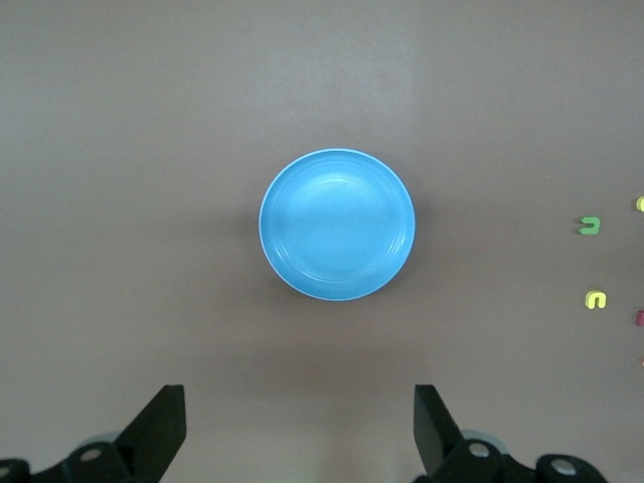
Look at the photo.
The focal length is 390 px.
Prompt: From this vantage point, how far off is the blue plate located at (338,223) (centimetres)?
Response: It's 51.0cm away.

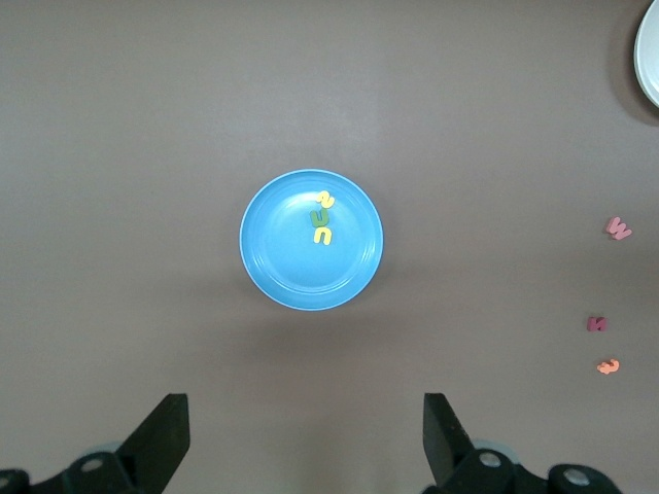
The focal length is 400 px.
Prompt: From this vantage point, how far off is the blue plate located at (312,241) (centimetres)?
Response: It's 56.9cm away.

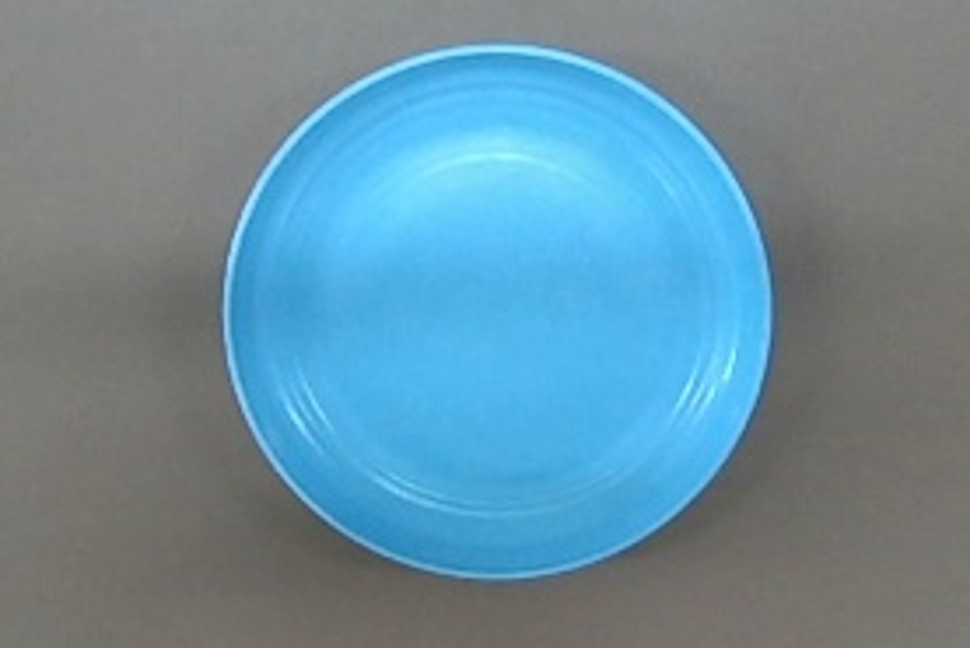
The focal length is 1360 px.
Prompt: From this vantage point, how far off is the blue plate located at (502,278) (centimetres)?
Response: It's 50.3cm away.

